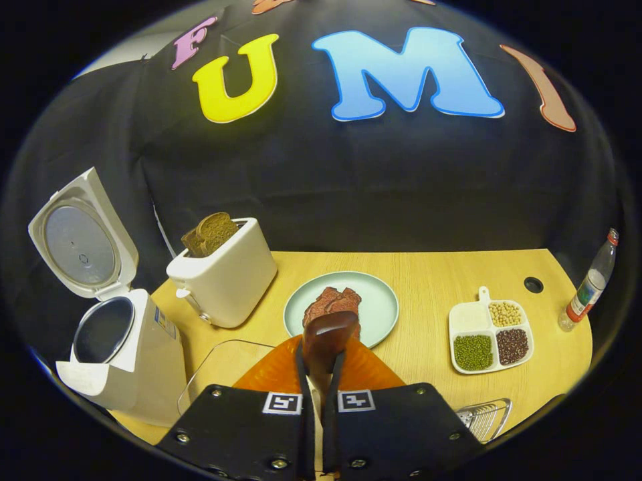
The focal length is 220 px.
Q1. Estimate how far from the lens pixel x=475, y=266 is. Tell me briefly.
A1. Measured from the camera, pixel x=475, y=266 is 14.5 in away.

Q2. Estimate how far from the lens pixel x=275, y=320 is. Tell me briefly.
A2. Measured from the camera, pixel x=275, y=320 is 14.9 in away.

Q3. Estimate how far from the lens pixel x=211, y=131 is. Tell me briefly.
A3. Measured from the camera, pixel x=211, y=131 is 17.5 in away.

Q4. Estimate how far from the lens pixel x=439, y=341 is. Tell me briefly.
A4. Measured from the camera, pixel x=439, y=341 is 10.4 in away.

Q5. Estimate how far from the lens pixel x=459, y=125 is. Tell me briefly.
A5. Measured from the camera, pixel x=459, y=125 is 10.8 in away.

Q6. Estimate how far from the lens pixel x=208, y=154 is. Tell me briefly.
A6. Measured from the camera, pixel x=208, y=154 is 19.1 in away.

